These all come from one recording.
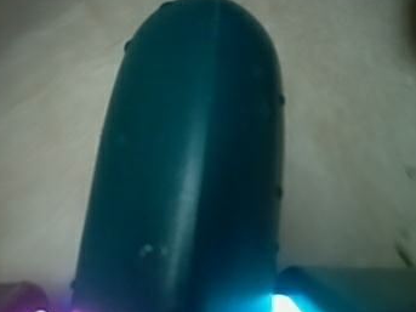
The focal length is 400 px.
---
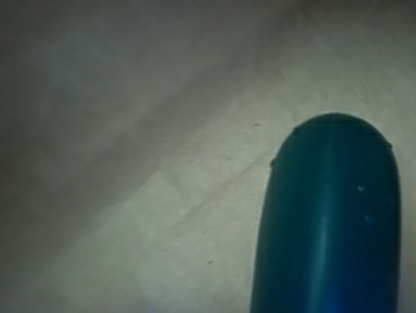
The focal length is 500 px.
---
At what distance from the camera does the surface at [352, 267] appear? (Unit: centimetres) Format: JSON {"value_cm": 8.0}
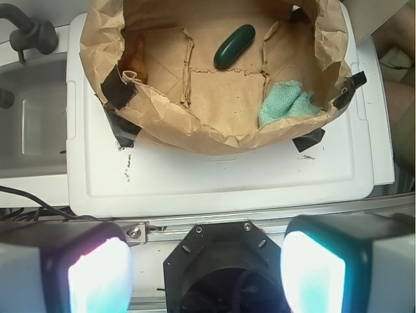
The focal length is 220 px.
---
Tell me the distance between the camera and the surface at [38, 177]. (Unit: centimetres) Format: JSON {"value_cm": 28.6}
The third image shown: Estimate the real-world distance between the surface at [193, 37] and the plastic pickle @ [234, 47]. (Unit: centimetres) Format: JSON {"value_cm": 6.0}
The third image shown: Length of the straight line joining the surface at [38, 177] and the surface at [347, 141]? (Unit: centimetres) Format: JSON {"value_cm": 43.1}
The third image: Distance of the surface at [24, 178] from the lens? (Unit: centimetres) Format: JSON {"value_cm": 28.7}
